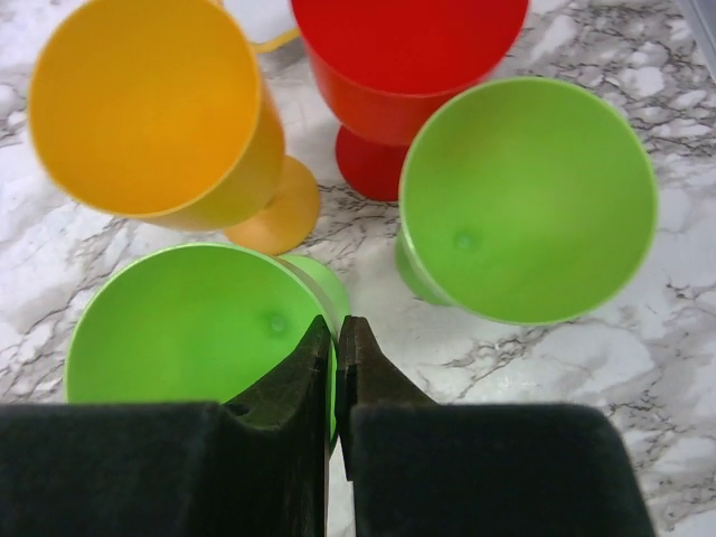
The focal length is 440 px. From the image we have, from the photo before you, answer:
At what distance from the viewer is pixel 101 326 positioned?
0.436 feet

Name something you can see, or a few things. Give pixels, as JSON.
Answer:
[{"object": "orange glass", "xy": [151, 105]}, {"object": "red glass", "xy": [408, 67]}]

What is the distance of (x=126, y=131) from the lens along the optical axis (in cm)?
18.7

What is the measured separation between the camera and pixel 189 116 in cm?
21.2

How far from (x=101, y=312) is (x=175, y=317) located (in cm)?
3.2

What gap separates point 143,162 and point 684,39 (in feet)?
1.196

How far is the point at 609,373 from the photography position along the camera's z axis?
298 millimetres

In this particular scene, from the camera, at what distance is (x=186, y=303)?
0.161 m

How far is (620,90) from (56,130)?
0.340 meters

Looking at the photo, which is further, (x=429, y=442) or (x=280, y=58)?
(x=280, y=58)

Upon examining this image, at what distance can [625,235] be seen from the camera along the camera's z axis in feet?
0.491

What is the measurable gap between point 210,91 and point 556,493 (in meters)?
0.218

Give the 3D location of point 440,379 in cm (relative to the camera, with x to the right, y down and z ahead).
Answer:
(5.5, 7.5, 30.2)

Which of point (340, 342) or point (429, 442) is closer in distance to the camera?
point (429, 442)

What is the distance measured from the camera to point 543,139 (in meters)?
0.171

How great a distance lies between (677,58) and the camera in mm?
308

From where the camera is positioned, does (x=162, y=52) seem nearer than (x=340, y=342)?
No

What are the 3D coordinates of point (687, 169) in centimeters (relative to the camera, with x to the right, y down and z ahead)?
(22.9, -7.1, 30.4)
